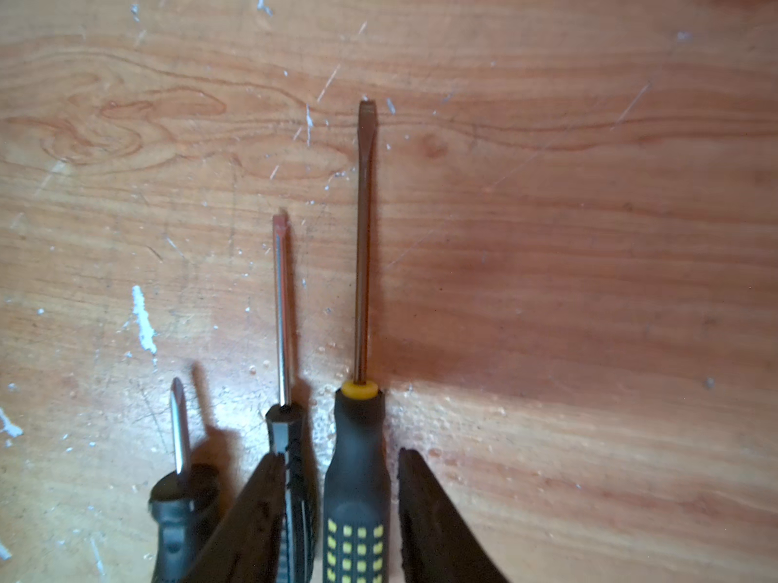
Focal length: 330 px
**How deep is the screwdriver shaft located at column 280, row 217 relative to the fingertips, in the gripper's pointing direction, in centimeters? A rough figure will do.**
6

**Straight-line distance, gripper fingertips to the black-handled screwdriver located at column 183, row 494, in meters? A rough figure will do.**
0.07

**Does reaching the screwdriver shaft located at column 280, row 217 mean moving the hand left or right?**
left

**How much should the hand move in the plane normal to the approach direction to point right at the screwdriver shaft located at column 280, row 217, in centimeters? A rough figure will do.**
2 left; 5 up

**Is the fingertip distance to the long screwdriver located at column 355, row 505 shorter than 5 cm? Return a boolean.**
True

